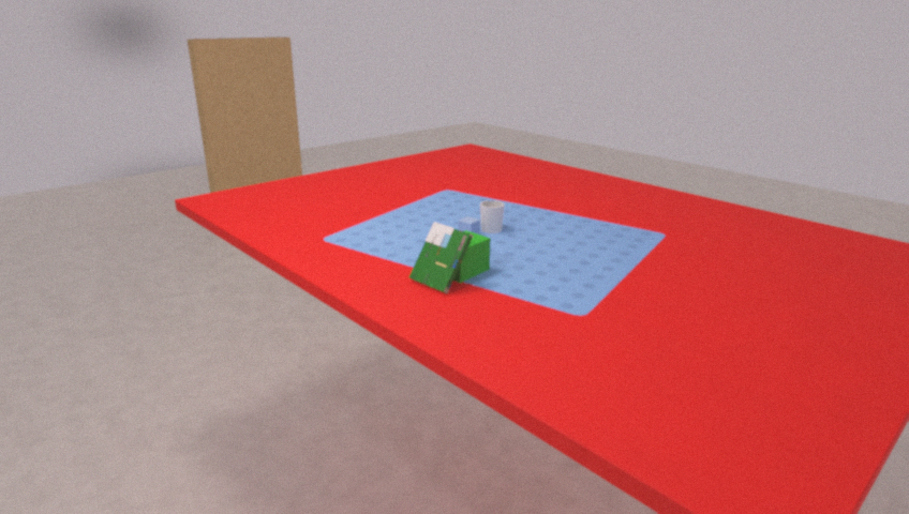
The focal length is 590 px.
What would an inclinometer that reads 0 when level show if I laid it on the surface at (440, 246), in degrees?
53 deg

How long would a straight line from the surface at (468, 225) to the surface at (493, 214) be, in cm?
5.9 centimetres

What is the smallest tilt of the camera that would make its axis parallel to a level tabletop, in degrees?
23 deg

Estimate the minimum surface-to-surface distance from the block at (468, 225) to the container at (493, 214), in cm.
1.6 centimetres

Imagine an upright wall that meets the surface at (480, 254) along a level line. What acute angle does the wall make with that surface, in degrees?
0 deg

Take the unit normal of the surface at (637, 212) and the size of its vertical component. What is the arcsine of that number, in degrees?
90 deg

